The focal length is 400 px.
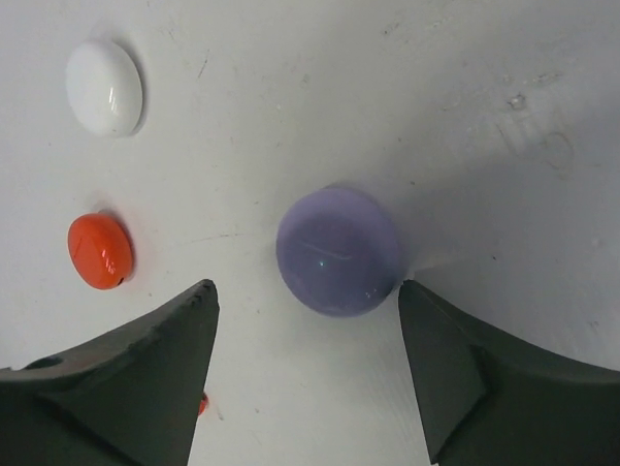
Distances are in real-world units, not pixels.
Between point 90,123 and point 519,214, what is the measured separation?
0.692 ft

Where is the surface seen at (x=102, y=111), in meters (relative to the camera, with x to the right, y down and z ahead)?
(-0.106, -0.062, 0.206)

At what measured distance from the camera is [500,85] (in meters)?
0.12

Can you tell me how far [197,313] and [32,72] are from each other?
25.1 cm

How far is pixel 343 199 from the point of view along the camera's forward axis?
14.9cm

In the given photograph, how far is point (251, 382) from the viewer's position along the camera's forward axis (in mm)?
217

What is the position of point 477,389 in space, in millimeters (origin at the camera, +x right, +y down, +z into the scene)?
(35, 32, 82)

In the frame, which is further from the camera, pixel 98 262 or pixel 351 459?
pixel 98 262

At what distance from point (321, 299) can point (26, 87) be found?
27.1 cm

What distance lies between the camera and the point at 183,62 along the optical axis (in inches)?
7.47

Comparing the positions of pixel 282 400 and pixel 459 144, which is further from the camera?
pixel 282 400

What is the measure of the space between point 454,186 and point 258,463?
19.6 cm

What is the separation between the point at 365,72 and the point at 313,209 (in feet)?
0.17

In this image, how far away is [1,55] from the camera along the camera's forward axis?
0.951 ft

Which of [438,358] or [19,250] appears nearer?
[438,358]

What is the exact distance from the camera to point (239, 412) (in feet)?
0.75

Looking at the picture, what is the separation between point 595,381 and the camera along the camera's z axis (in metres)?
0.06

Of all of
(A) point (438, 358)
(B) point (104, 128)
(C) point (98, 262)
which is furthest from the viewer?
(C) point (98, 262)

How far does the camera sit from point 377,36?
0.446 feet

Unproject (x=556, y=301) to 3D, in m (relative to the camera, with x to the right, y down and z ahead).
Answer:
(0.077, 0.021, 0.123)

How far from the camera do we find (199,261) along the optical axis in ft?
0.71

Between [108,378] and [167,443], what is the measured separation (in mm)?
39

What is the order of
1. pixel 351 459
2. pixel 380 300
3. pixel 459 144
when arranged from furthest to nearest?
pixel 351 459 > pixel 380 300 > pixel 459 144
